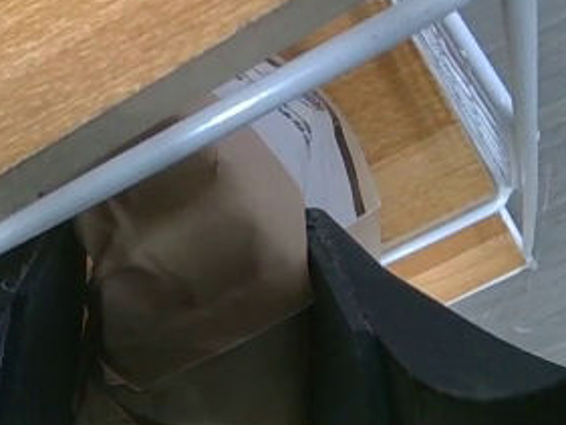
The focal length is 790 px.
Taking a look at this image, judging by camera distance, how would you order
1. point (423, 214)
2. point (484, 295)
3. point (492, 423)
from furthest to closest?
point (484, 295)
point (423, 214)
point (492, 423)

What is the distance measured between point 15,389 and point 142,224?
36 mm

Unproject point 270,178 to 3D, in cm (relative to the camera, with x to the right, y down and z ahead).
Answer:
(-0.2, -0.5, 12.1)

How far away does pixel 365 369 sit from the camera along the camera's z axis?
78 millimetres

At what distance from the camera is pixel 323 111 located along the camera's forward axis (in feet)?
0.45

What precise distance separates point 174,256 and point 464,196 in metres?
0.14

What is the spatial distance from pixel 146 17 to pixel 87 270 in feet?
0.17

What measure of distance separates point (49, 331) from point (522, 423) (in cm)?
6.2

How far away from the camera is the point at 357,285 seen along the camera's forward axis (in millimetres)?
103

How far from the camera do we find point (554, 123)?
465mm

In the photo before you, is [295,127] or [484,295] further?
[484,295]

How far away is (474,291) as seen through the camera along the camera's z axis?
0.47m

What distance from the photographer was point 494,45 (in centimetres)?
47.8

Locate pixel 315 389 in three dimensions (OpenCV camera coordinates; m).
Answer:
(0.004, 0.024, 0.110)

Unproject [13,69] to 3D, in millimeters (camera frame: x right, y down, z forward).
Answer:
(-28, -15, 79)

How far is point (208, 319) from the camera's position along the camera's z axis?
11.2cm

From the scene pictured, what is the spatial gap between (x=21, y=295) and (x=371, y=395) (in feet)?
0.14

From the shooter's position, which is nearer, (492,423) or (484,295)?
(492,423)

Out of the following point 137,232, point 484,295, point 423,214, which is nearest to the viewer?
point 137,232

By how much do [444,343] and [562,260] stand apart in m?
0.40

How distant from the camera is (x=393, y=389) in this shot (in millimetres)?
69

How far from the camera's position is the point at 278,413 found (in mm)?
118
